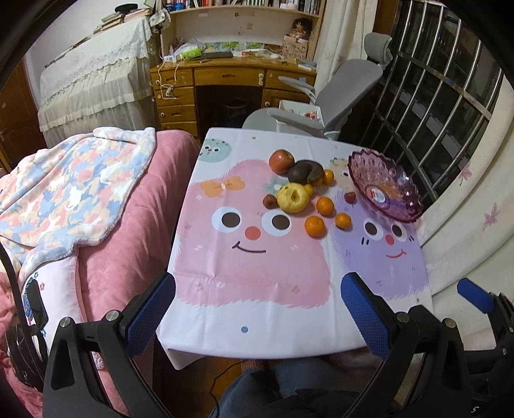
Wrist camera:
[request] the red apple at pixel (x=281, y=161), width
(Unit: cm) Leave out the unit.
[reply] 5.9
